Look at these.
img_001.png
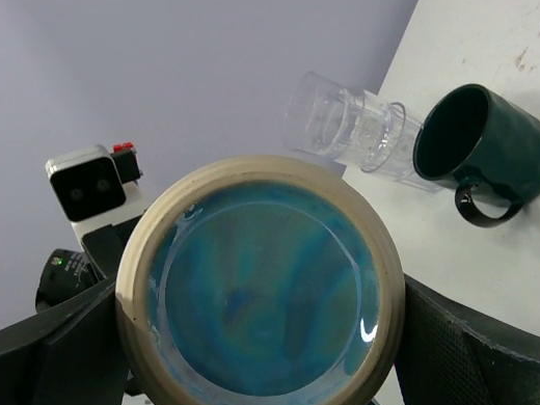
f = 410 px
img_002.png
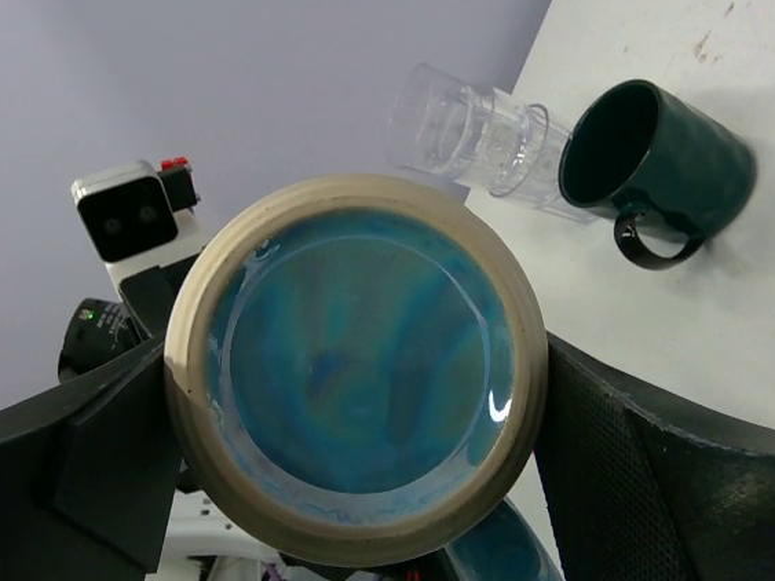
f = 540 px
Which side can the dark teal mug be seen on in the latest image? Right
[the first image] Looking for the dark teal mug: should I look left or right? Right
